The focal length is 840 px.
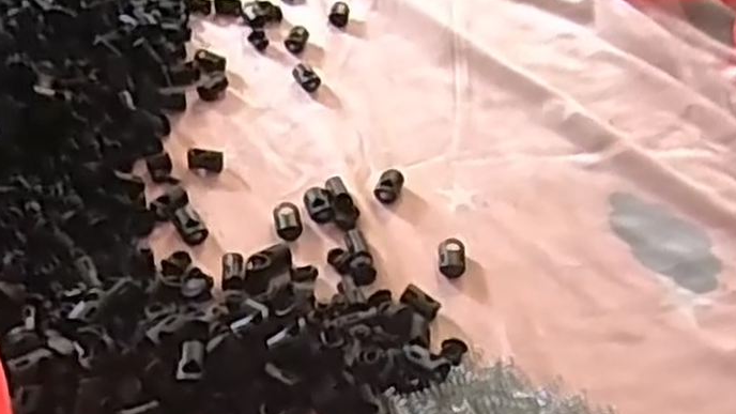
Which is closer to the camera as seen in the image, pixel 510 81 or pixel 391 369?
pixel 391 369

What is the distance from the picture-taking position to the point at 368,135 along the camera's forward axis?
0.526m

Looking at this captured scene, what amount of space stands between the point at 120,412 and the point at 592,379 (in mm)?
214

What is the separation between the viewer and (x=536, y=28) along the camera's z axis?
64.1cm

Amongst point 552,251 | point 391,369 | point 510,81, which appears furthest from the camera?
point 510,81

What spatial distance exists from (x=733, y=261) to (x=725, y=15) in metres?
0.285

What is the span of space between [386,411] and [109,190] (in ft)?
0.638

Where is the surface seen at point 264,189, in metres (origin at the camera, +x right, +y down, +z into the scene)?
(-0.058, -0.009, 0.481)

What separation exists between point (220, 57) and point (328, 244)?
0.188 metres

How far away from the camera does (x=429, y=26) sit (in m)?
0.615

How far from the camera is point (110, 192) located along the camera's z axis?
1.486 feet

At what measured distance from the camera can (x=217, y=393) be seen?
0.355 m

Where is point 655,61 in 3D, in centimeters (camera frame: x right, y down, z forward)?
(21.1, -10.6, 61.6)

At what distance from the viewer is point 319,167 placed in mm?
501

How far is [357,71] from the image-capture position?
0.580 metres

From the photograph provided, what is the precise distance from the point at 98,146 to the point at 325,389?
203 millimetres

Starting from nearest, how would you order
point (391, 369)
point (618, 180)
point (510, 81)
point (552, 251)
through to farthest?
point (391, 369) → point (552, 251) → point (618, 180) → point (510, 81)

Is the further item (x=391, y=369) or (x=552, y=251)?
(x=552, y=251)

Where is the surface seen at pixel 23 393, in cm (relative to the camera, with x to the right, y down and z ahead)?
(-13.7, 7.4, 33.7)

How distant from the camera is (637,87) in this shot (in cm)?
58.6

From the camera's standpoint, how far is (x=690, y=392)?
39.3 centimetres

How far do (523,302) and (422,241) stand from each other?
67 mm

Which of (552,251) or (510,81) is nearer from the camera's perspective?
(552,251)
